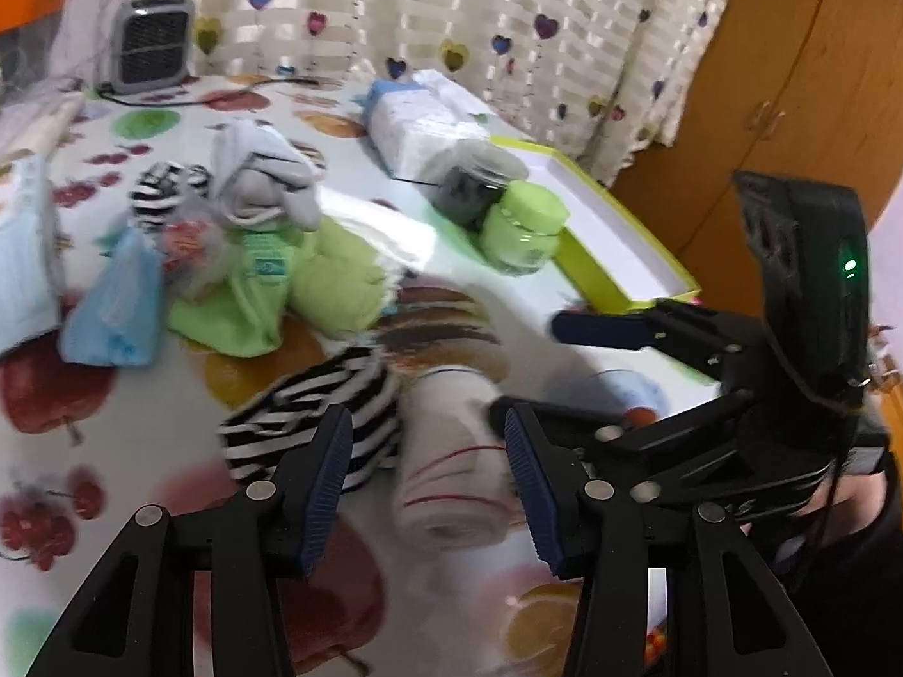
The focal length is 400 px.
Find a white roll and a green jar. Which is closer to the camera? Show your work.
White roll: at (454, 499), depth: about 12.1 cm
Green jar: at (521, 228), depth: about 28.0 cm
Comparison: 12.1 < 28.0
Closer: white roll
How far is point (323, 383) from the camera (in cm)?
16.1
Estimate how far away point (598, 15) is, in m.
0.71
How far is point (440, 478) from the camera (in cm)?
12.7
